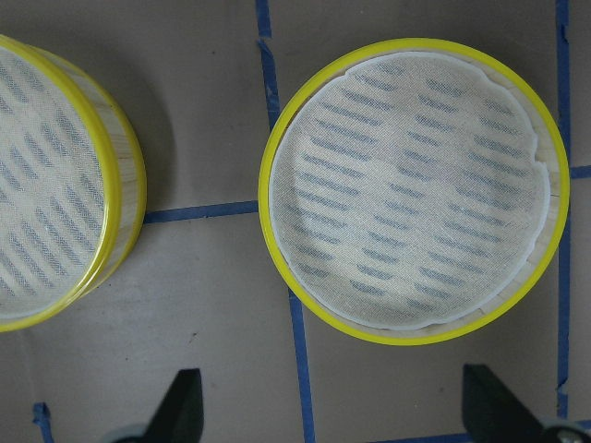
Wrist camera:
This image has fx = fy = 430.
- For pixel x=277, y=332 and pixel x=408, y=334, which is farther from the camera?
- pixel x=277, y=332
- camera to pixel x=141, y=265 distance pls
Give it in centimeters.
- 37.5 cm
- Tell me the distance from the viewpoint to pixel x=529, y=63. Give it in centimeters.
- 34.7 cm
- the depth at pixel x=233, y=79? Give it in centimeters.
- 34.9 cm
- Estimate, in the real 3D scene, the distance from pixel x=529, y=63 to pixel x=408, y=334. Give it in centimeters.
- 23.9 cm
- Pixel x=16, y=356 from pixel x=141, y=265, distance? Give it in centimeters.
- 14.9 cm
